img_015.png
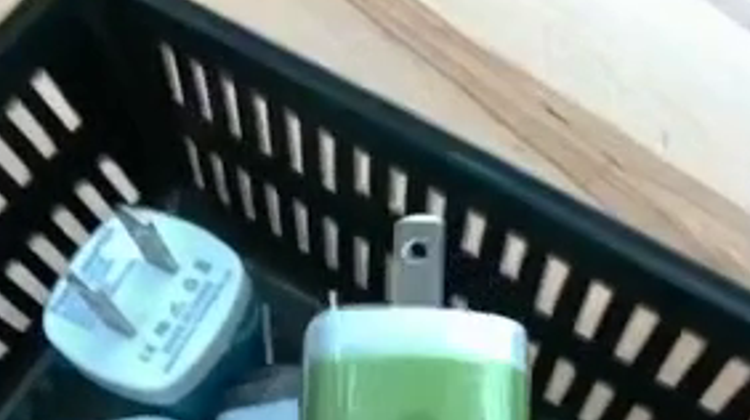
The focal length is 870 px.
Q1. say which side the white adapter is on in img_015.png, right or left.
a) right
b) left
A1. b

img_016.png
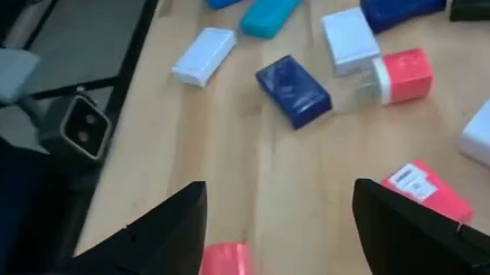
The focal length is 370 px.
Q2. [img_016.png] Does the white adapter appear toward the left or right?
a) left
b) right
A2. b

